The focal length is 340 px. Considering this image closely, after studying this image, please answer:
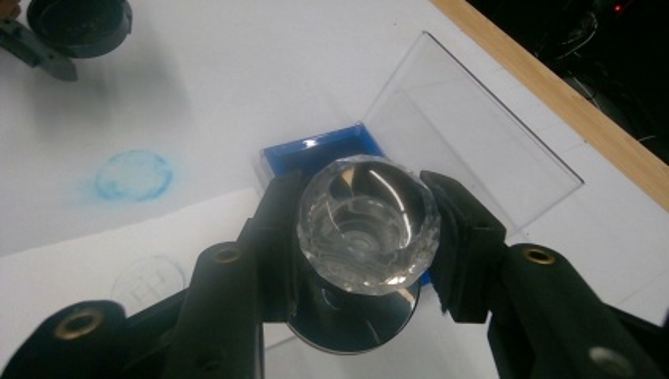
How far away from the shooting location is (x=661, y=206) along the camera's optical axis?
319 millimetres

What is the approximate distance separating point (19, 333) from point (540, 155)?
0.941 feet

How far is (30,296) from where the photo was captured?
183 millimetres

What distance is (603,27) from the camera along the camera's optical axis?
155.1cm

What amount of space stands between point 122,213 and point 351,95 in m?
0.211

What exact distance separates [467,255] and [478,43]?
17.74 inches

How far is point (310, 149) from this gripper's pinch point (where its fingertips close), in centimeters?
15.0

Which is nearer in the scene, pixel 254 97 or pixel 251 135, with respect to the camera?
pixel 251 135

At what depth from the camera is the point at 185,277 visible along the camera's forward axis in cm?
20.1

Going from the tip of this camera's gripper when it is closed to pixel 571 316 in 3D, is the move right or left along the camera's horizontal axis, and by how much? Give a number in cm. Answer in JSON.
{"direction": "right", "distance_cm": 3.0}

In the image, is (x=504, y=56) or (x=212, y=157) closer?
(x=212, y=157)

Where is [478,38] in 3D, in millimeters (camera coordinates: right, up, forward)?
(194, 201, 452)

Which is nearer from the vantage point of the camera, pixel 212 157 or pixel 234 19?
pixel 212 157

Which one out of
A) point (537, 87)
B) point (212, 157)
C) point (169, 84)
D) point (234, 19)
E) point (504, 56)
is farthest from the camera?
point (504, 56)

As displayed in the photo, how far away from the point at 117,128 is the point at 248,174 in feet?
0.351

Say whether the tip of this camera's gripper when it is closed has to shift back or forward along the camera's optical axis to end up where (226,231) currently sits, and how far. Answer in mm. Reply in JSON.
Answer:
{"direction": "forward", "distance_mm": 110}

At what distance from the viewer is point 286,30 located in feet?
1.204

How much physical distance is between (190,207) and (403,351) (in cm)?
16.1

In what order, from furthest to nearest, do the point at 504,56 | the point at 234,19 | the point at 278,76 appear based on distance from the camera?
1. the point at 504,56
2. the point at 234,19
3. the point at 278,76

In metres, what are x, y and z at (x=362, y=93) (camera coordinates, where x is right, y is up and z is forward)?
(0.028, 0.092, 0.326)

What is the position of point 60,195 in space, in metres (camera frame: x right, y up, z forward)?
(-0.176, -0.003, 0.220)

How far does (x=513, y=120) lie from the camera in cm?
19.4

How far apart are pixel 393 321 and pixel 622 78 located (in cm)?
204.3

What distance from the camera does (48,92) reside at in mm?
267

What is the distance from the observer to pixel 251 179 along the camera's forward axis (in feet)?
0.818

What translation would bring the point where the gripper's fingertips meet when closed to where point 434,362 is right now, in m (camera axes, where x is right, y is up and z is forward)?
(0.049, -0.090, 0.082)

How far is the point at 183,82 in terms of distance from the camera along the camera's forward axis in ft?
0.972
